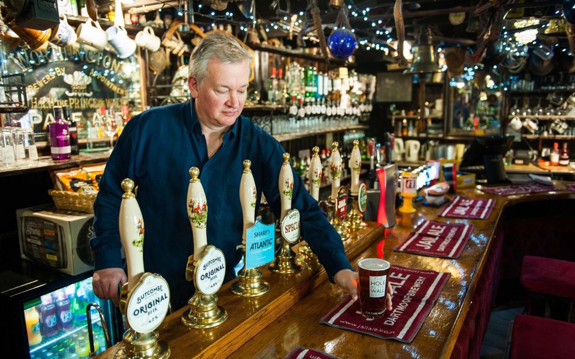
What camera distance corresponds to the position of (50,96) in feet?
9.78

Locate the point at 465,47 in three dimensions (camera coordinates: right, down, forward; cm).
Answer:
(188, -140, 469)

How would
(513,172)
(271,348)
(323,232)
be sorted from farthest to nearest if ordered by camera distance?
(513,172) > (323,232) > (271,348)

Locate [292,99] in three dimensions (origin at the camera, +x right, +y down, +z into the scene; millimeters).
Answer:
(60, -905, 5027)

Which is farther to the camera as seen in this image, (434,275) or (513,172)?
(513,172)

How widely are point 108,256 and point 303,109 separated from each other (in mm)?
3983

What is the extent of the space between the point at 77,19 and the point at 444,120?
5.84m

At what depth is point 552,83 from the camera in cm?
652

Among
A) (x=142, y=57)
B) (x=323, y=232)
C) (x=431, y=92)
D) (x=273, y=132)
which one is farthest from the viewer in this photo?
(x=431, y=92)

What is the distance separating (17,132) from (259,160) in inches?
59.4

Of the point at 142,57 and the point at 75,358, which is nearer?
the point at 75,358

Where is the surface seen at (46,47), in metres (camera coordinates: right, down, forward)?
(-1.56, -0.85, 2.88)

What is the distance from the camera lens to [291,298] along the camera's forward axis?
58.4 inches

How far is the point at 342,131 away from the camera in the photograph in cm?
687

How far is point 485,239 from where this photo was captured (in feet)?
7.65

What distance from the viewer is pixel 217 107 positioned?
5.11ft

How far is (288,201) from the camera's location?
1586mm

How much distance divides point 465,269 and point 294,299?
80 cm

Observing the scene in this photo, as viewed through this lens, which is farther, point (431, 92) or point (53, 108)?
point (431, 92)

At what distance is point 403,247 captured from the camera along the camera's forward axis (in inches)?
85.3

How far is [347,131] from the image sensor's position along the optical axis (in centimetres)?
696

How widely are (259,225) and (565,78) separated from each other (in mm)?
6722

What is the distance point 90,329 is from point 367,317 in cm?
89
